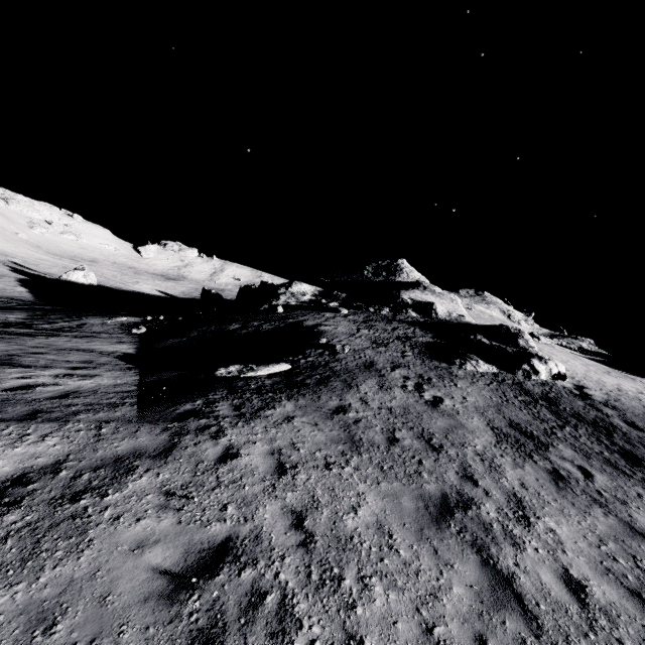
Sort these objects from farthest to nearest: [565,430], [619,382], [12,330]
[619,382], [12,330], [565,430]

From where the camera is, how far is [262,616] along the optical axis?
3.46 m

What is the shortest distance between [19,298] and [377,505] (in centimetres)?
4369

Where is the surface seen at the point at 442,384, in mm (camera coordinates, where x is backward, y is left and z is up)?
(-13805, -5155, -2653)

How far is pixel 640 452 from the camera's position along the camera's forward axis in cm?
1042

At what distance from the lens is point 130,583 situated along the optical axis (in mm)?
3527

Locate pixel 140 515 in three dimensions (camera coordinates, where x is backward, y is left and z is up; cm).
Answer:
(-445, 251, -266)

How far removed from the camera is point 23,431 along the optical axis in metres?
5.76

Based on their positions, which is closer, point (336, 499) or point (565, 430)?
point (336, 499)

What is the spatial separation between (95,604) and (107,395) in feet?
20.5

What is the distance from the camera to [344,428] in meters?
8.51

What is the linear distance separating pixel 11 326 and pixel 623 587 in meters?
23.9

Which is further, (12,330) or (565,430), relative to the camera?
(12,330)

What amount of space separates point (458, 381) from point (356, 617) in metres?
12.4

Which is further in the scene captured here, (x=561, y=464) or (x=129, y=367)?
(x=129, y=367)

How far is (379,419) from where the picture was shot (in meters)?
9.45

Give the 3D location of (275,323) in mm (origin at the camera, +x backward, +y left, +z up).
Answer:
(-22328, 3245, -35)

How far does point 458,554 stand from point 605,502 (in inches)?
192

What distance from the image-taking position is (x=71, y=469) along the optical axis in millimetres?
5164

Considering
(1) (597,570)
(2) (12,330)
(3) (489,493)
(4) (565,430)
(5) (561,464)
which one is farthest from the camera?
(2) (12,330)

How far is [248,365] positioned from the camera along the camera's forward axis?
12500 millimetres

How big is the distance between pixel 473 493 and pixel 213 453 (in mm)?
5257

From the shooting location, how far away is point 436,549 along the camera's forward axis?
16.1ft
